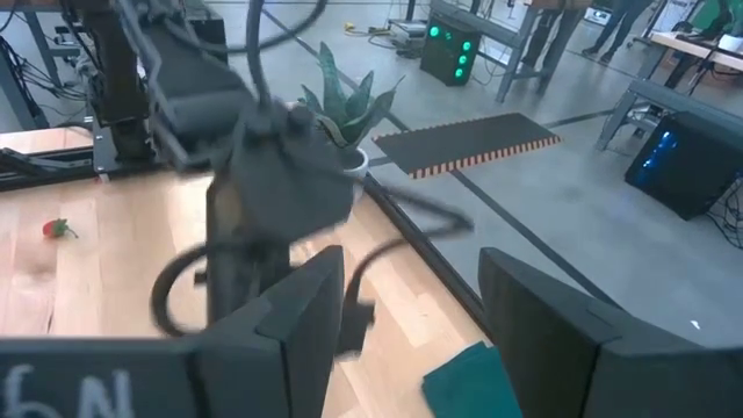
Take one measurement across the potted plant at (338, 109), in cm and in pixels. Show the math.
Real span ≈ 11.8 cm
Edge pixels: (304, 94), (374, 125)
Span in the image = √((374 - 304)² + (125 - 94)²) = 77 px
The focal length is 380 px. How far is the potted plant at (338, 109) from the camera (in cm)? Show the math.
Depth = focal length · real span / span in the image = 380 · 11.8 / 77 = 58.2 cm
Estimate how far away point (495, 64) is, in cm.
366.2
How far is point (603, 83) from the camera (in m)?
4.343
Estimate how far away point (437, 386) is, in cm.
43.3
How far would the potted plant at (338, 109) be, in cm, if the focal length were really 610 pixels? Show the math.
Depth = focal length · real span / span in the image = 610 · 11.8 / 77 = 93.5 cm
